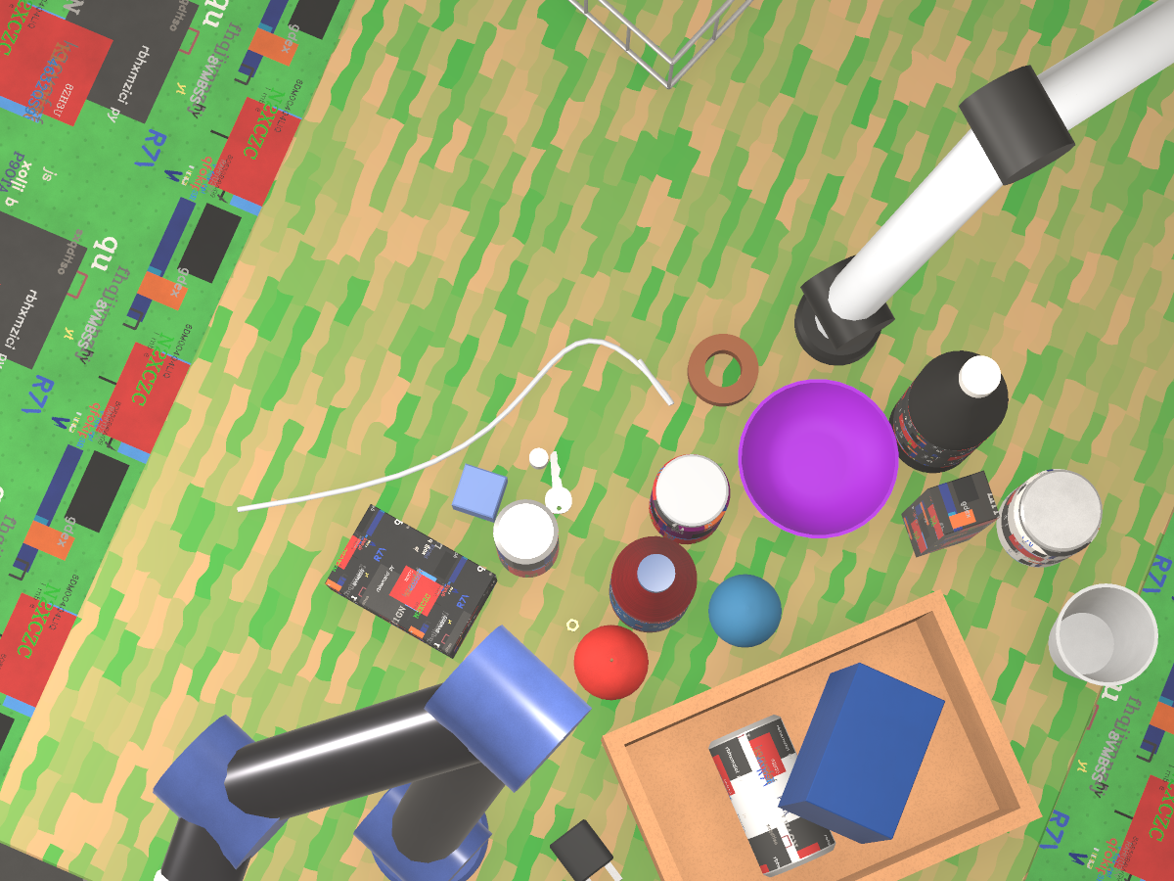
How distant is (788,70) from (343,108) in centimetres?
39.0

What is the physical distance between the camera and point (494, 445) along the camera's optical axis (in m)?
2.52

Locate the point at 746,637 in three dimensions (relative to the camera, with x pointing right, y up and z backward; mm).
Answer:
(134, -165, -2444)

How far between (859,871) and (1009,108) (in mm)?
768

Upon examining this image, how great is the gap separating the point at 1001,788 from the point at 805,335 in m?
0.41

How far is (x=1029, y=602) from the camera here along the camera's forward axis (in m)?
2.50

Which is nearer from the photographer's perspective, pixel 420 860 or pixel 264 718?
pixel 420 860

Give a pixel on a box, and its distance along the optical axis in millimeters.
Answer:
(950,514), 2321 millimeters

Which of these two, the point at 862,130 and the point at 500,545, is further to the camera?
the point at 862,130

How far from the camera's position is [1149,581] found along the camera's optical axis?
3.20m

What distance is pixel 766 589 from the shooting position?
2.45 metres

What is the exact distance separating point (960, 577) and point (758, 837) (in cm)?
28.9

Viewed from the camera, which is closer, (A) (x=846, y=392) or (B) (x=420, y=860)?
(B) (x=420, y=860)

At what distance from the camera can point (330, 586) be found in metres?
2.44

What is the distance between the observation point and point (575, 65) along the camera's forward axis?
8.401 feet

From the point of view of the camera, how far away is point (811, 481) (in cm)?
250.9

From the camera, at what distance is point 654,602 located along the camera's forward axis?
2.35 metres

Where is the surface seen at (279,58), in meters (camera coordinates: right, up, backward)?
(-0.344, 0.428, -3.275)

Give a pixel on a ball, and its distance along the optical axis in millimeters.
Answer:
(745, 611), 2436 millimeters
